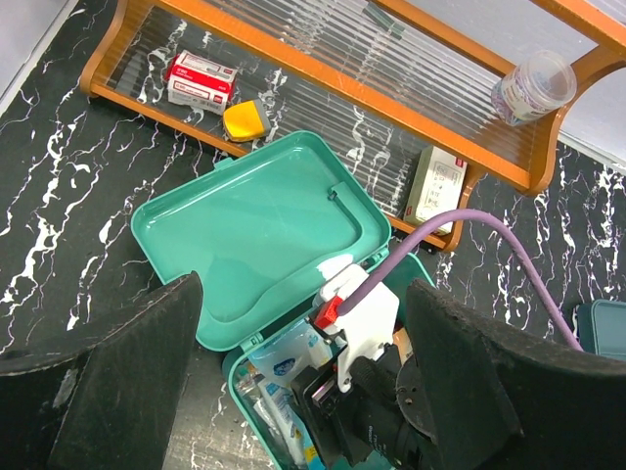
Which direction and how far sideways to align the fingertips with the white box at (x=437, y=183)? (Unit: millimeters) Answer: Right by 174mm.
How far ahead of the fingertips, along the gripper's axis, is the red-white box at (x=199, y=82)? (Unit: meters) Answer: 0.34m.
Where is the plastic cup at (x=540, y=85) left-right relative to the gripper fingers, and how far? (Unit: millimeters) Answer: Right by 229mm.
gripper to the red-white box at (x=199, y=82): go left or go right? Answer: Left.
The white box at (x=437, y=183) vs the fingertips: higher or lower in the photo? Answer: Higher.
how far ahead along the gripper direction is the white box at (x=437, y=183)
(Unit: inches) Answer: 12in.
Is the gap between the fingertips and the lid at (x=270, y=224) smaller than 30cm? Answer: Yes.
